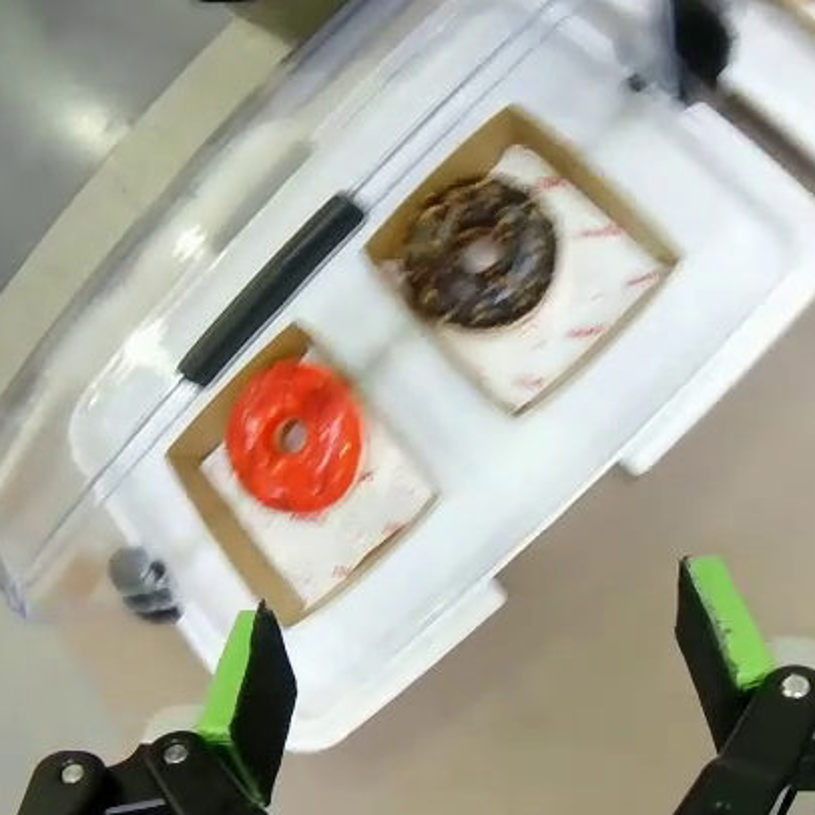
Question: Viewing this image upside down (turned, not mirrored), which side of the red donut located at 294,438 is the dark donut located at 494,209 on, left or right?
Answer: Left.

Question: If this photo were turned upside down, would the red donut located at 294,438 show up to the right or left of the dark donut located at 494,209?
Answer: Right.

